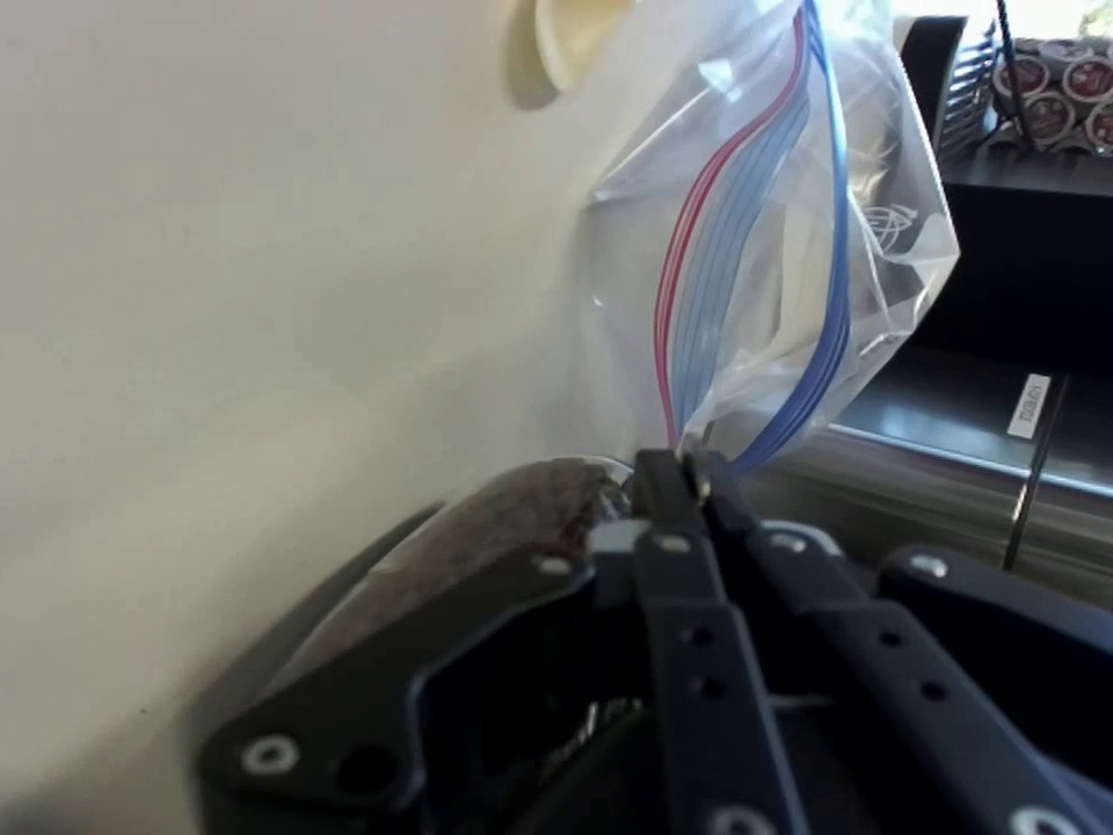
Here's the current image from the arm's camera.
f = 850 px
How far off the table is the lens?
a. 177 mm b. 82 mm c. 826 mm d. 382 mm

a

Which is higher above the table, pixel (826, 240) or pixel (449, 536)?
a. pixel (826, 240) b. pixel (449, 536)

a

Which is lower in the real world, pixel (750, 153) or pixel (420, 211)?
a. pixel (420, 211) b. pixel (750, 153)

a

